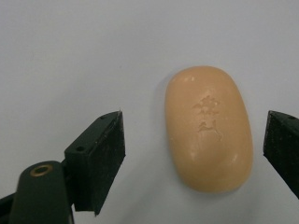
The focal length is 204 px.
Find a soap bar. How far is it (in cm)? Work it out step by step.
Location: (208, 126)
Edges: (198, 67), (218, 192)
Apparent span = √((218 − 198)² + (192 − 67)²) = 127 px
True span ≈ 8.8 cm
Distance = focal length × true span ÷ apparent span = 204 × 8.8 ÷ 127 = 14.1 cm
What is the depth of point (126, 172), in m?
0.145
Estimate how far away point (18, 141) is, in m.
0.153
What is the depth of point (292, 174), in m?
0.080
